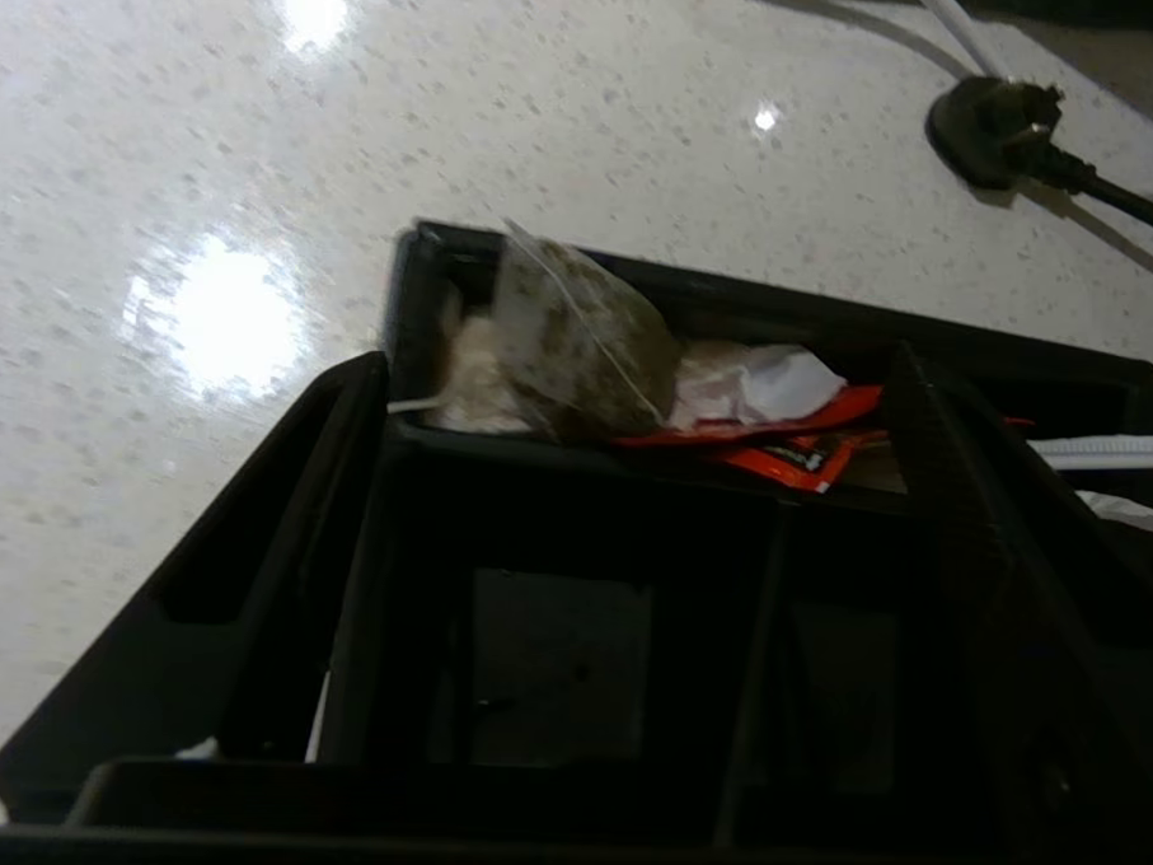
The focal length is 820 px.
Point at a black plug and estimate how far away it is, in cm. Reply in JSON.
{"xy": [996, 116], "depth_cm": 27.3}
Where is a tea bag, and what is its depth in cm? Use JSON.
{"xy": [589, 347], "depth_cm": 14.1}
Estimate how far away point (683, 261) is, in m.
0.266
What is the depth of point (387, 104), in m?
0.252
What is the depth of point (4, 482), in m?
0.211
